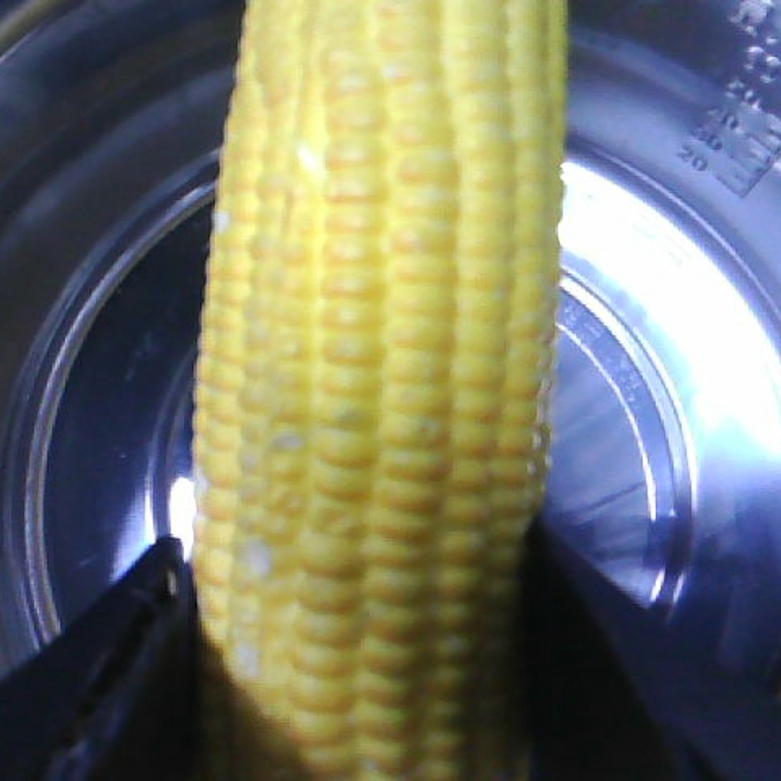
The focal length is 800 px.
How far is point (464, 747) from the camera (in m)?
0.09
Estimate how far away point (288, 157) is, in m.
0.09
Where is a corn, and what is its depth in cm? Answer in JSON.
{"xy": [378, 350], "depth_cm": 8.8}
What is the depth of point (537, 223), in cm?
9.5
